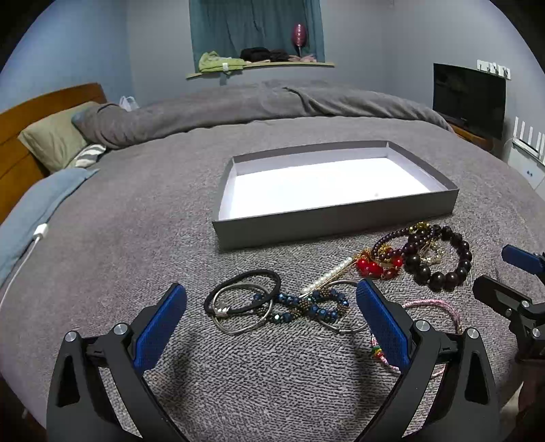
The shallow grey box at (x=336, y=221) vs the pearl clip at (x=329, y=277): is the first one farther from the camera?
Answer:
yep
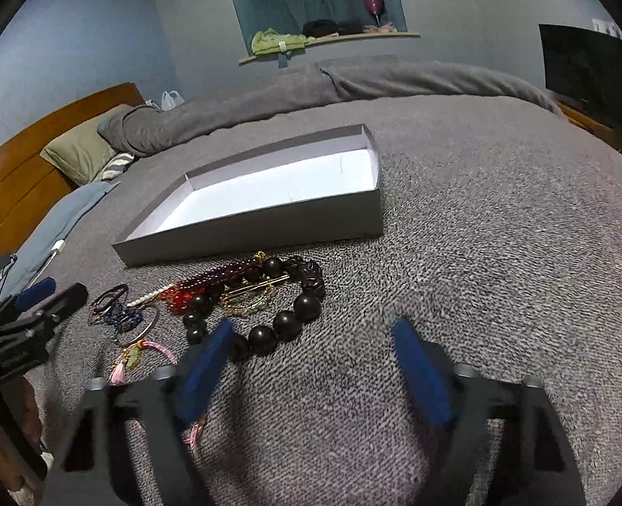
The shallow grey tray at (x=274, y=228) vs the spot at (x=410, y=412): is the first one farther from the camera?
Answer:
yep
